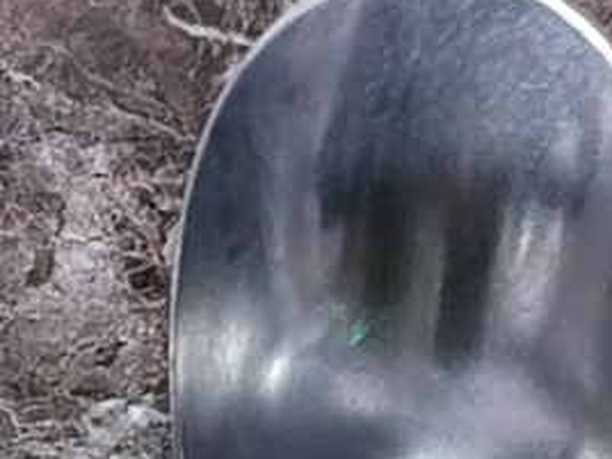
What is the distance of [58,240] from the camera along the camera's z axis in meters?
0.150

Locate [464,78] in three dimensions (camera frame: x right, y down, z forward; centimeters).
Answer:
(1.7, -1.6, 8.1)

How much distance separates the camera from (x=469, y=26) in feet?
0.262

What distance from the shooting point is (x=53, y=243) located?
0.493 feet

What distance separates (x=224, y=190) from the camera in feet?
0.267

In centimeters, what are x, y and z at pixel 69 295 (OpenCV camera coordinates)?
(-4.6, 1.3, 14.9)

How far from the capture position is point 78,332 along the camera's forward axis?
0.485 feet

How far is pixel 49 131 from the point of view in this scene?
0.152 metres

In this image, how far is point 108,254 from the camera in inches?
5.82

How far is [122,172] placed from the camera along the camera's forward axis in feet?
0.488

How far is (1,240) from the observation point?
6.00 inches

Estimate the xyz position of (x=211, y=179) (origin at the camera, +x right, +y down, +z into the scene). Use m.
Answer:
(-0.010, -0.005, 0.081)
